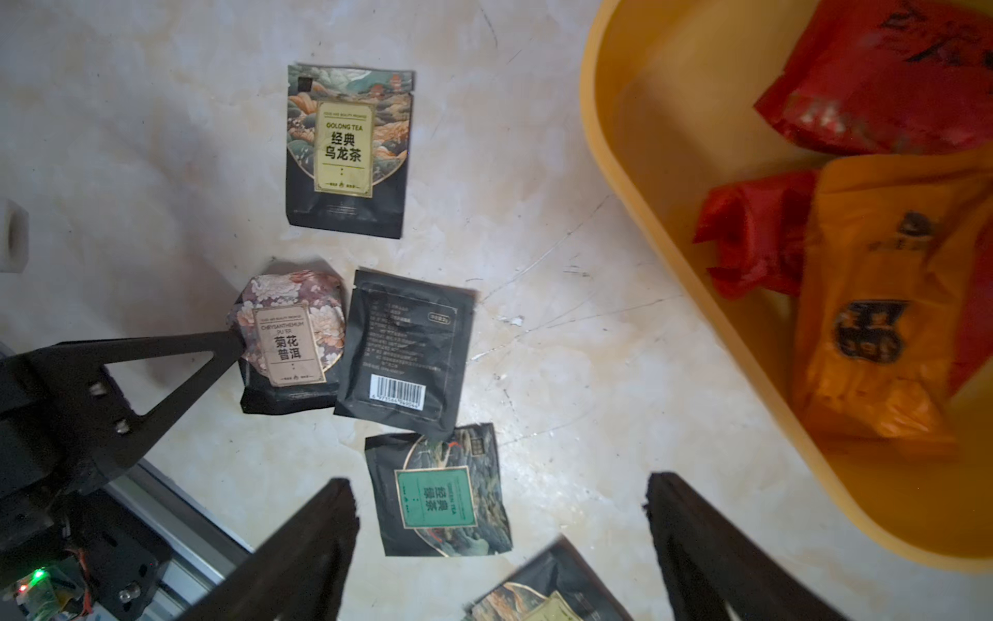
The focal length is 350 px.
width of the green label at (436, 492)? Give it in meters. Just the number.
0.050

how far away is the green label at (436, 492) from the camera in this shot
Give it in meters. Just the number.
0.230

